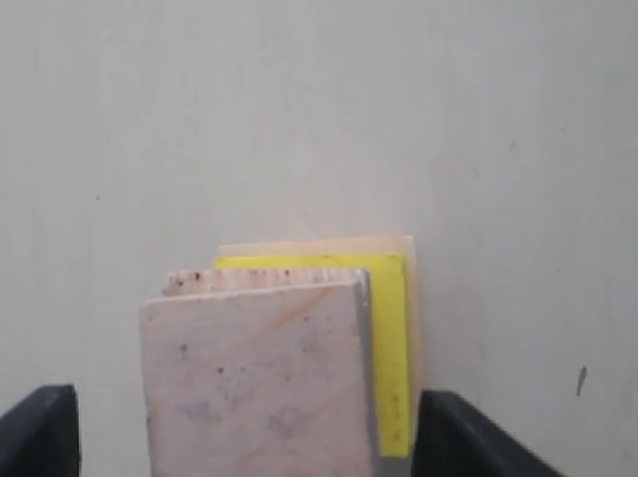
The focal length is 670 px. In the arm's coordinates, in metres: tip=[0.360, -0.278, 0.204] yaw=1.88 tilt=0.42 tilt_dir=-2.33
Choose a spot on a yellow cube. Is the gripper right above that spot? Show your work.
Yellow cube: at (395, 358)
Spot straight below the gripper: (255, 437)
Gap right in the picture ≈ 0.024 m
Gap up in the picture ≈ 0.003 m
Picture right, in the arm's axes = (cos(yaw), sin(yaw)) = (cos(1.88), sin(1.88)) = (-0.304, 0.953)
Picture up, in the arm's axes = (-sin(yaw), cos(yaw)) = (-0.953, -0.304)
Move = gap right · picture right + gap up · picture up = 0.024 · (-0.304, 0.953) + 0.003 · (-0.953, -0.304) = (-0.010, 0.022) m
Goal = tip + move = (0.360, -0.278) + (-0.010, 0.022) = (0.350, -0.256) m
Length of the move = √((-0.010)² + 0.022²) = 0.024 m
Lined up (within 0.02 m)? 0.024 ≥ 0.02, so no
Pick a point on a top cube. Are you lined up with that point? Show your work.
Top cube: at (261, 398)
Spot straight below the gripper: (255, 437)
Gap right in the picture ≈ 0.001 m
Gap up in the picture ≈ 0.007 m
Picture right, in the arm's axes = (cos(yaw), sin(yaw)) = (cos(1.88), sin(1.88)) = (-0.304, 0.953)
Picture up, in the arm's axes = (-sin(yaw), cos(yaw)) = (-0.953, -0.304)
Move = gap right · picture right + gap up · picture up = 0.001 · (-0.304, 0.953) + 0.007 · (-0.953, -0.304) = (-0.007, -0.001) m
Goal = tip + move = (0.360, -0.278) + (-0.007, -0.001) = (0.353, -0.279) m
Length of the move = √((-0.007)² + (-0.001)²) = 0.007 m
Lined up (within 0.02 m)? 0.007 < 0.02, so yes
